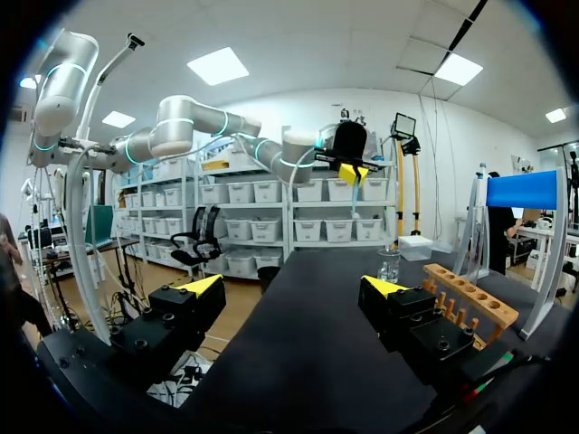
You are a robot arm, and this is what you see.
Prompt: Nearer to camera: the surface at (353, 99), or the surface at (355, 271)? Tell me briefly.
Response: The surface at (355, 271) is closer.

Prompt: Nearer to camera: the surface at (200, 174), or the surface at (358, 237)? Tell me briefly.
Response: The surface at (358, 237) is closer.

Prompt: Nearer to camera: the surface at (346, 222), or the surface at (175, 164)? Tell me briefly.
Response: The surface at (346, 222) is closer.

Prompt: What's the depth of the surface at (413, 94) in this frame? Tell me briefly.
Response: Roughly 2.10 m from the viewpoint.

